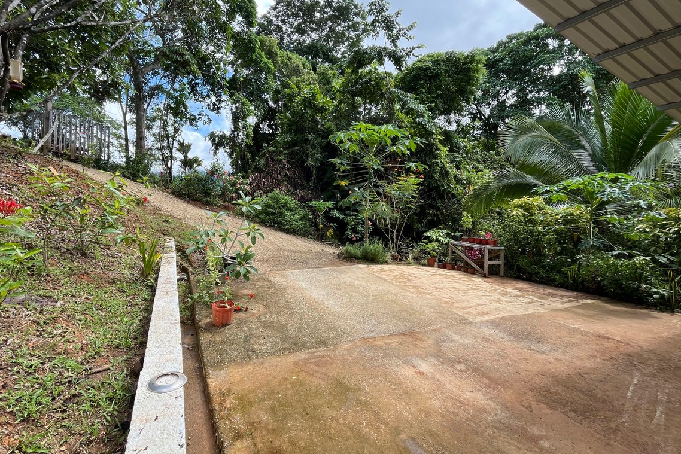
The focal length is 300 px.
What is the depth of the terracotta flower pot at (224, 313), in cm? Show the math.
Edges: (222, 300), (222, 326)
Actual size ≈ 20.6 cm
Apparent size = 326 - 300 = 26 px
Distance from the camera = focal length × actual size / apparent size = 300 × 20.6 / 26 = 237.7 cm
